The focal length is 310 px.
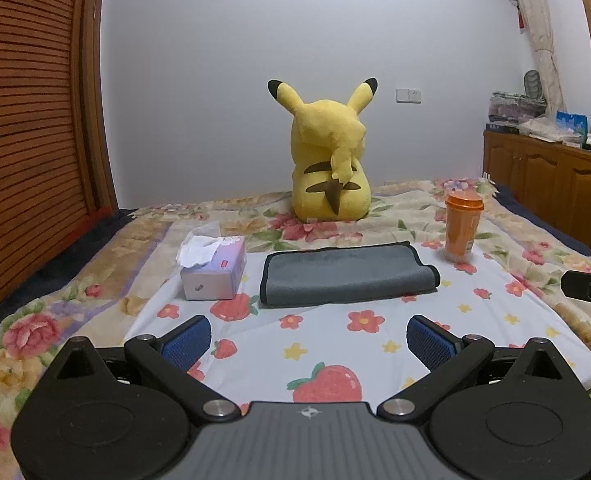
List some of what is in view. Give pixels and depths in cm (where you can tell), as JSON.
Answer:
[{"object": "white fruit-print cloth", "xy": [328, 353], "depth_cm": 36.7}, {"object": "wooden wardrobe", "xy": [34, 136]}, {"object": "cabinet", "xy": [553, 185], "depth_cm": 113.8}, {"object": "yellow plush toy", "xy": [328, 156], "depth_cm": 81.9}, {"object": "grey towel", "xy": [345, 275], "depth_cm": 52.0}, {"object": "orange lidded cup", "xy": [463, 226], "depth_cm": 52.7}]

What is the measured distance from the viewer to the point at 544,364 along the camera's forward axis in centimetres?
6.6

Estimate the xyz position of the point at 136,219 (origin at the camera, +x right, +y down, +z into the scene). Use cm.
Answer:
(-52.5, -7.0, 91.0)

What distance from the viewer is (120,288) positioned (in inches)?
21.91

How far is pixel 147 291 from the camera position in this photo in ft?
1.826

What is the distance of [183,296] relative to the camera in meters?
0.508

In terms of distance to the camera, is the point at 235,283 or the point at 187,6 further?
the point at 187,6

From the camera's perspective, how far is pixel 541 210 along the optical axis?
4.194 ft

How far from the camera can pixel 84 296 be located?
0.503 meters

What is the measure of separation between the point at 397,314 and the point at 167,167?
1761mm

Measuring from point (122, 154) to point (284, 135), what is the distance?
1075 mm

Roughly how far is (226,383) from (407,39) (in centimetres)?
201.9

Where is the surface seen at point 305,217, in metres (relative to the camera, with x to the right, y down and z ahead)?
(0.030, -0.065, 0.880)

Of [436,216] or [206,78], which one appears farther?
[206,78]

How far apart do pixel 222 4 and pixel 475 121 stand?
181.1 cm

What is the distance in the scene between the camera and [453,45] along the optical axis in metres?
1.511

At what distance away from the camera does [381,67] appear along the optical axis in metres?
1.599

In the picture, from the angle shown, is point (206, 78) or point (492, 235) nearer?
point (492, 235)
